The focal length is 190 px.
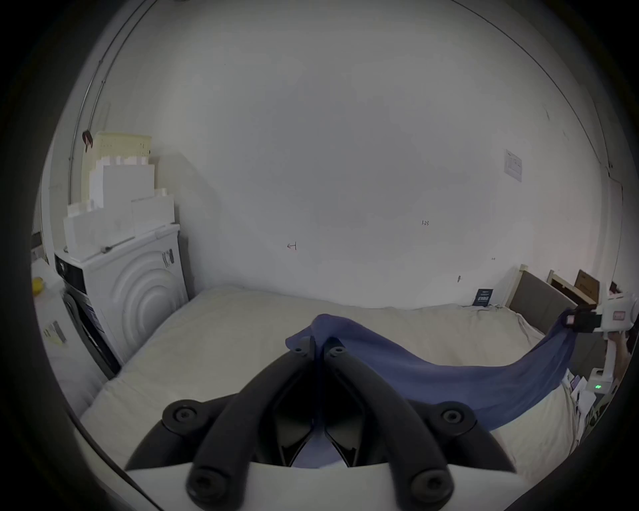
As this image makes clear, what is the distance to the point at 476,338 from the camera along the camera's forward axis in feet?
2.147

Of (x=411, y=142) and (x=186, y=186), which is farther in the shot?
(x=186, y=186)

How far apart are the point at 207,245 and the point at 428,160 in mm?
1239

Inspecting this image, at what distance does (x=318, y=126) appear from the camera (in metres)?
0.725

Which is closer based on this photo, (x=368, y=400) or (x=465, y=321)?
(x=368, y=400)

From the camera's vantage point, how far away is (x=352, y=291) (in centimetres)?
97.2

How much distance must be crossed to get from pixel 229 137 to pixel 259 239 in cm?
54.6

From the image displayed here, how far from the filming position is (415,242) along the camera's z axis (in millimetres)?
881

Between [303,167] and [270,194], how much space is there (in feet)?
0.644

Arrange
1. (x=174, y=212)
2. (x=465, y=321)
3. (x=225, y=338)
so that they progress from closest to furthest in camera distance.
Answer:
(x=225, y=338), (x=465, y=321), (x=174, y=212)

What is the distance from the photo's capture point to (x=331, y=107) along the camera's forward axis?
2.266 feet

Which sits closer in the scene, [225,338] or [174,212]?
[225,338]

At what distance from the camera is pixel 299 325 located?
73.9cm

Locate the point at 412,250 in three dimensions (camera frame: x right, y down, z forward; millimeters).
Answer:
(475, -31, 893)

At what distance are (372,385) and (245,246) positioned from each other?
95.3 centimetres

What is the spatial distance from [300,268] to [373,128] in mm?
769

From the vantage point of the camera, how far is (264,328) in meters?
0.691

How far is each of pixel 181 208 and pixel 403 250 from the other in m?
1.232

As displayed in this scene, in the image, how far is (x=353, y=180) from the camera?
2.633 ft

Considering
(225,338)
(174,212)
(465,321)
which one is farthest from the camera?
(174,212)

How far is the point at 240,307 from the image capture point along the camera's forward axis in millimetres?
787

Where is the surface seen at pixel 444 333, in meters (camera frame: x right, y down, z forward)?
(0.589, 0.368, 0.723)

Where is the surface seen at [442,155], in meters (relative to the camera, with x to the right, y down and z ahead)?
(0.617, -0.506, 0.731)
